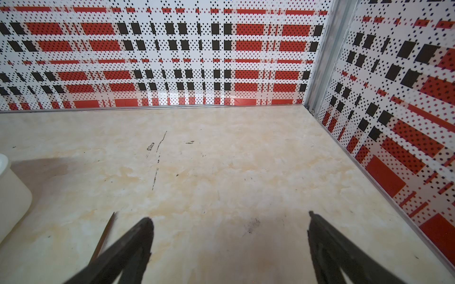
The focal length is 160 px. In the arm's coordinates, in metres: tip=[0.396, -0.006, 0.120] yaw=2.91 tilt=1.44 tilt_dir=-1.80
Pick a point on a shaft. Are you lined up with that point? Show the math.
Shaft: at (104, 237)
Where the gripper would land if lowered straight down: below the image
Error right in the image ~ -0.153 m
Error up in the image ~ 0.049 m
Image right, in the arm's axes = (cos(yaw), sin(yaw)) = (cos(2.91), sin(2.91)) = (-0.973, 0.230)
Image up, in the arm's axes = (-sin(yaw), cos(yaw)) = (-0.230, -0.973)
Move = error right * image right + error up * image up = -0.153 * (-0.973, 0.230) + 0.049 * (-0.230, -0.973) = (0.138, -0.083) m
New position = tip + move = (0.396, -0.006) + (0.138, -0.083) = (0.534, -0.089) m
Distance to move = sqrt(0.138**2 + (-0.083)**2) = 0.161 m
Lined up (within 0.02 m)? 0.161 >= 0.02, so no
